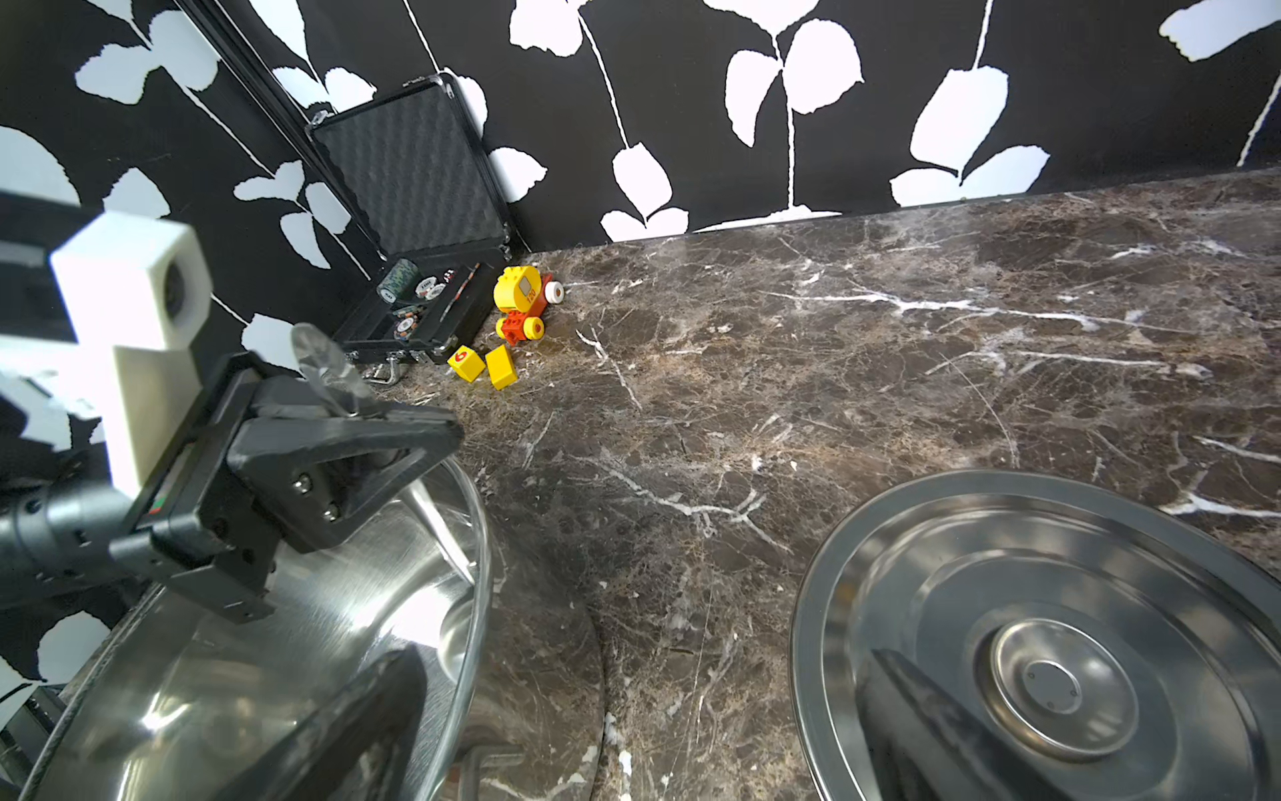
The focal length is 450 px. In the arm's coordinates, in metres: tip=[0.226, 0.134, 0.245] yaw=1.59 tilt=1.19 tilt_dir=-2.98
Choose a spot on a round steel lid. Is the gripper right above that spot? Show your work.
Round steel lid: pixel (1074, 613)
Spot straight below the gripper: (769, 767)
Error right in the image ≈ 0.178 m
Error up in the image ≈ 0.061 m
Image right, in the arm's axes = (cos(yaw), sin(yaw)) = (cos(1.59), sin(1.59)) = (-0.019, 1.000)
Image up, in the arm's axes = (-sin(yaw), cos(yaw)) = (-1.000, -0.019)
Move = error right × image right + error up × image up = 0.178 × (-0.019, 1.000) + 0.061 × (-1.000, -0.019) = (-0.064, 0.177) m
Goal = tip + move = (0.226, 0.134) + (-0.064, 0.177) = (0.162, 0.311) m
Distance to move = √((-0.064)² + 0.177²) = 0.188 m
Lined up (within 0.02 m)? 0.188 ≥ 0.02, so no
